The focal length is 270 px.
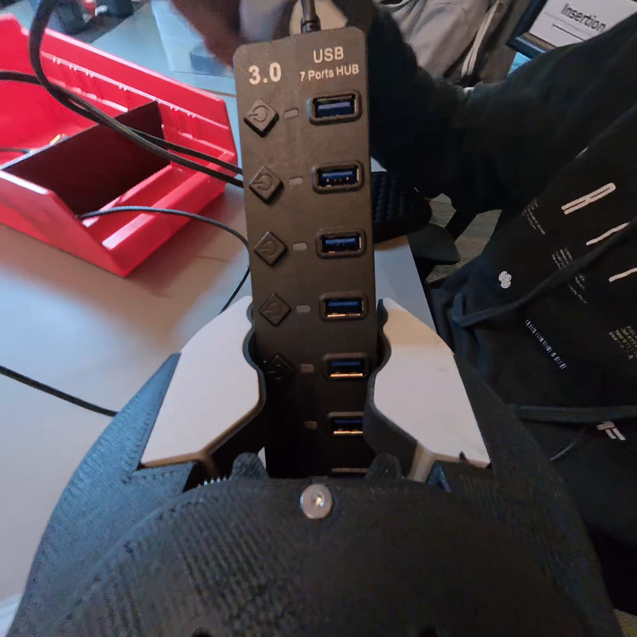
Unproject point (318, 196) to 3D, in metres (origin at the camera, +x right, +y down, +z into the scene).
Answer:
(0.000, -0.042, 0.092)

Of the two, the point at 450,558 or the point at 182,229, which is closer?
the point at 450,558

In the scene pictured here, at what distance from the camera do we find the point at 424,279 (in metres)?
0.537

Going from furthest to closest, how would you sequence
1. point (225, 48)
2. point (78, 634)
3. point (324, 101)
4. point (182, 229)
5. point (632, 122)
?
point (182, 229), point (632, 122), point (225, 48), point (324, 101), point (78, 634)

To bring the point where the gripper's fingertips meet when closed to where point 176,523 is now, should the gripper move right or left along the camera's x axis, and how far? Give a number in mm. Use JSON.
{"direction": "left", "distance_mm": 24}

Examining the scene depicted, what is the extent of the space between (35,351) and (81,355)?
0.035 meters

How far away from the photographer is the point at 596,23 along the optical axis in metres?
0.413

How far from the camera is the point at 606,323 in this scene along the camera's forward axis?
0.668ft

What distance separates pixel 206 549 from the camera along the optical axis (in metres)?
0.044

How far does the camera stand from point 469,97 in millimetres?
322

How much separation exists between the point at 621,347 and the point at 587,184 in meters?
0.138

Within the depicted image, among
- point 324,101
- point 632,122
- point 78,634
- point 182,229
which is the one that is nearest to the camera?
point 78,634

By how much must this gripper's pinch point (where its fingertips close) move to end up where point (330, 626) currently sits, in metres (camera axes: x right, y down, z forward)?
(0.002, 0.052, -0.107)

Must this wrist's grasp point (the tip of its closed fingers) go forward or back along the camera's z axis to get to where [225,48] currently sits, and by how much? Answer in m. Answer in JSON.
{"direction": "forward", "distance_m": 0.039}

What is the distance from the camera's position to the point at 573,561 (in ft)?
0.151

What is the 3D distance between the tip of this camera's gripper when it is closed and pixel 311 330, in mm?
49

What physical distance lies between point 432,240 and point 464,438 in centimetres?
46.9

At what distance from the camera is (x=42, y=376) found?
218 mm

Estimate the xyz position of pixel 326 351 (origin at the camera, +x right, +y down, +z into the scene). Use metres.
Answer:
(0.003, 0.012, 0.098)

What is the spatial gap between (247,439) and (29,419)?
0.796ft

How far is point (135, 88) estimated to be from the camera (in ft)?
1.052

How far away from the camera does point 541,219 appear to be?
10.09 inches

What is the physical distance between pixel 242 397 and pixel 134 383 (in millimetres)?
206

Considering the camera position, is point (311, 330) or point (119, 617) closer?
point (119, 617)

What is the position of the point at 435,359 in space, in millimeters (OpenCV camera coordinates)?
(39, 14, 89)

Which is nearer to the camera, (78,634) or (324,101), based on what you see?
(78,634)

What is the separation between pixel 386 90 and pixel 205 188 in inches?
8.74
